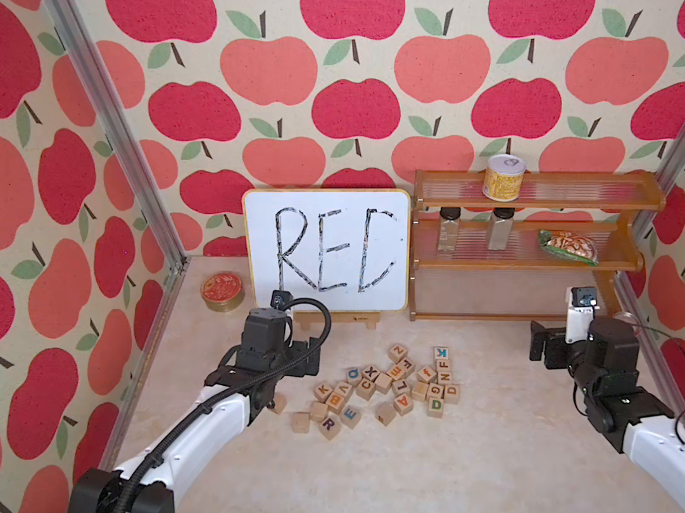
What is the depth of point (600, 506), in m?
0.845
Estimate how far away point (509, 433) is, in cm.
93.0
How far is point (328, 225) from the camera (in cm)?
96.9
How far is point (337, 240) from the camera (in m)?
0.979
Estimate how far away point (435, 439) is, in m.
0.916
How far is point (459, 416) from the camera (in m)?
0.946
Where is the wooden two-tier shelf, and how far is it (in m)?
(562, 250), 0.972 m
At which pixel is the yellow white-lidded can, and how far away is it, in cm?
(500, 186), 90.3 cm
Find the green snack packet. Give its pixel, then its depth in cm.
(580, 248), 96.2 cm
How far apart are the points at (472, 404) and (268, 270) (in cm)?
52.2
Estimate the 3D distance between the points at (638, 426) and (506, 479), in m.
0.357
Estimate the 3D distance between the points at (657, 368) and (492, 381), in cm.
38.7
